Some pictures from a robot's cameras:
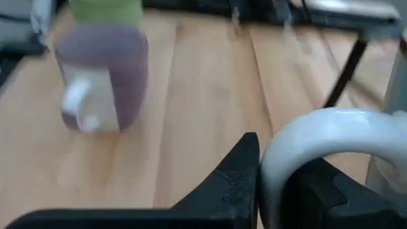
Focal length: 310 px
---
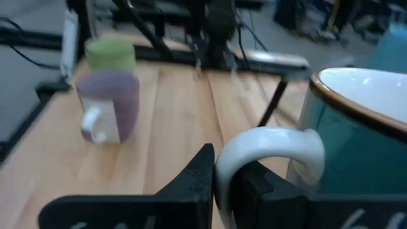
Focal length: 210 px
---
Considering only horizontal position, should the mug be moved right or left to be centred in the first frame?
Right

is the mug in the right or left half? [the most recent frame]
Left

